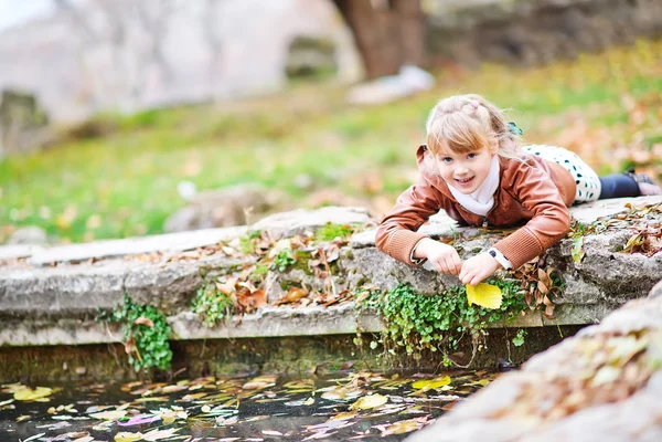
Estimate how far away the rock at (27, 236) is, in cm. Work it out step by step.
Edge pixels: (7, 240), (48, 240)
Actual size ≈ 36.3 cm
Size in the image = 48 - 7 = 41 px
Focal length ≈ 700 px
Distance = focal length · actual size / size in the image = 700 · 36.3 / 41 = 619.8 cm
